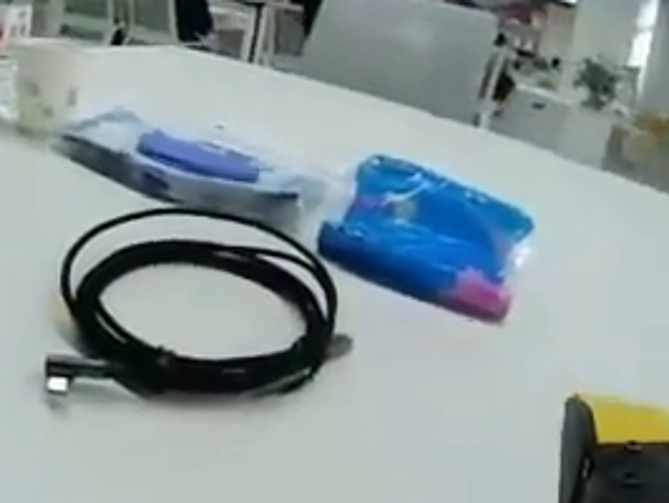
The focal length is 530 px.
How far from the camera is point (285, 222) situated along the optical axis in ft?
1.251

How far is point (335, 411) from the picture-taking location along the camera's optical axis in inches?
8.89

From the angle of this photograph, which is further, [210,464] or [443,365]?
[443,365]

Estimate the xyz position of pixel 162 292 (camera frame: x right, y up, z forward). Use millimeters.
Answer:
(-89, -23, 269)

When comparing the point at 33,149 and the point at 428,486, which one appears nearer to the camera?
the point at 428,486

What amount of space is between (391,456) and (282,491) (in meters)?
0.050

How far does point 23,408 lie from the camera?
0.171 metres

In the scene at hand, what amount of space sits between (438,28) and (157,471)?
122.2 centimetres

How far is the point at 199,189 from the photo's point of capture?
1.214 ft

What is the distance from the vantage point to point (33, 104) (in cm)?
40.6

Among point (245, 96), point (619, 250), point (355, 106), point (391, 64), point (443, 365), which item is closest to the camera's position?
point (443, 365)

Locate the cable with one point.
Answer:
(192, 303)

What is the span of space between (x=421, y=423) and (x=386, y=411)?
17 millimetres

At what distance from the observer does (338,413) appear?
22.4 centimetres

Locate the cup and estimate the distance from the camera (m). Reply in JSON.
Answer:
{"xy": [51, 86], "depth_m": 0.401}

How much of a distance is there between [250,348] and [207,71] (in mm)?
812

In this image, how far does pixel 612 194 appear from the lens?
0.791 m

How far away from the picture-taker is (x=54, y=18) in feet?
10.264

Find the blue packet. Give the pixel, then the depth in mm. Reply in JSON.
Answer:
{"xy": [431, 235], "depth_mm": 348}

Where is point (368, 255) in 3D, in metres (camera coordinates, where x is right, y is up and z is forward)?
(0.022, -0.003, 0.340)
